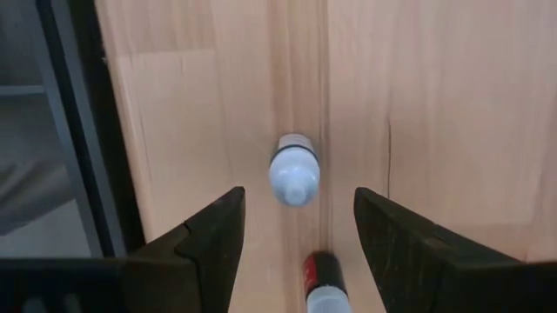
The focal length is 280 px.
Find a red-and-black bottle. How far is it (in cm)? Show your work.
Position in the image: (324, 287)
Edges: (305, 285), (343, 281)
Size in the image = √((343 − 305)² + (285 − 281)²) = 38 px
True size ≈ 1.7 cm
Distance = focal length × true size ÷ size in the image = 280 × 1.7 ÷ 38 = 12.5 cm
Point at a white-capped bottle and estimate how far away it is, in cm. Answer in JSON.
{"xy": [295, 169], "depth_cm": 8.7}
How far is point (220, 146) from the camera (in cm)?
12.6
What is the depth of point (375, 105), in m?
0.119
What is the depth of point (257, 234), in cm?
13.7
